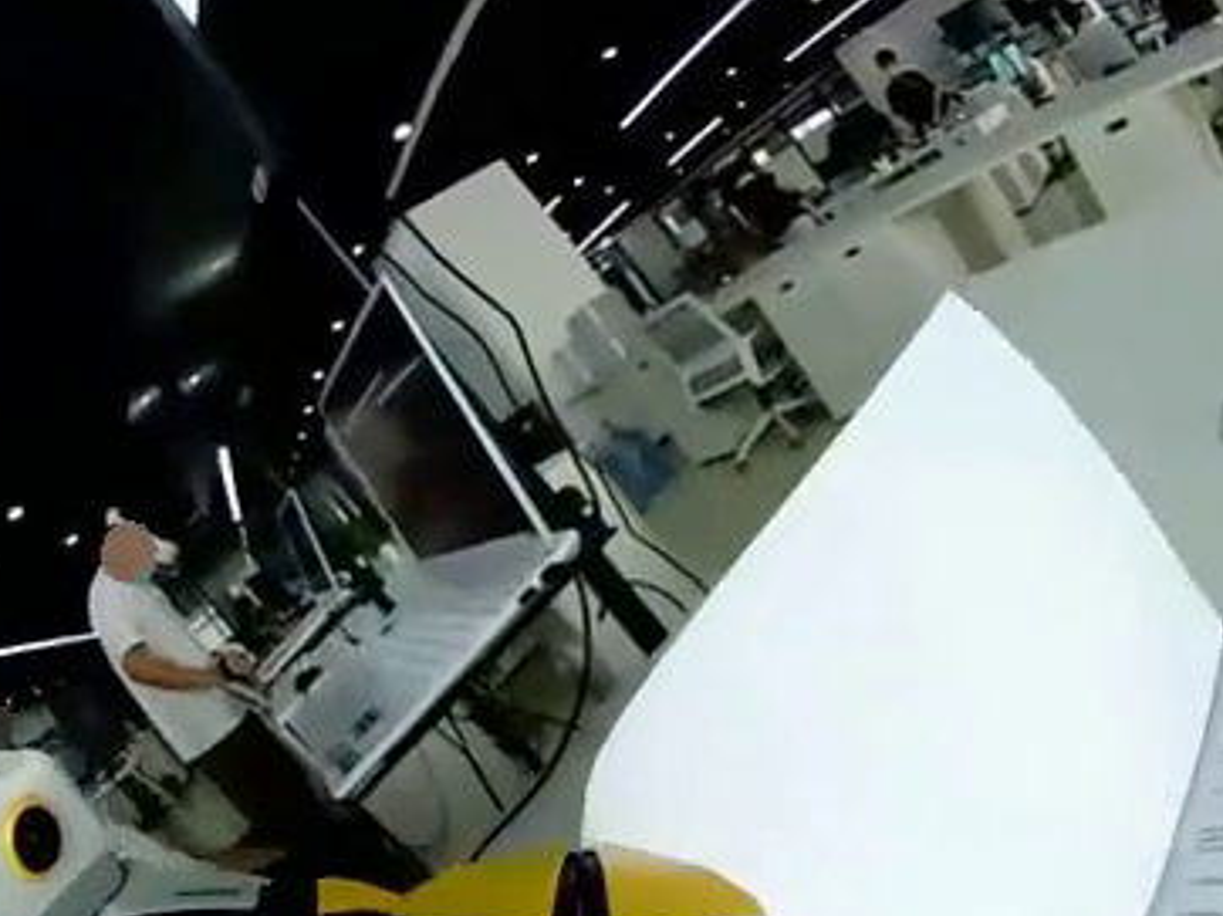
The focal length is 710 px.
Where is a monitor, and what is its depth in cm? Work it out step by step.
Pixel: (410, 434)
Edge pixels: (349, 343), (478, 545)
Apparent size = √((478 - 349)² + (545 - 343)²) = 240 px
True size ≈ 21.6 cm
Distance = focal length × true size / apparent size = 710 × 21.6 / 240 = 63.9 cm
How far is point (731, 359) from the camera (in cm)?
306.5
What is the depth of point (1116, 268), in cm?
54.7
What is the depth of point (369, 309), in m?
0.526
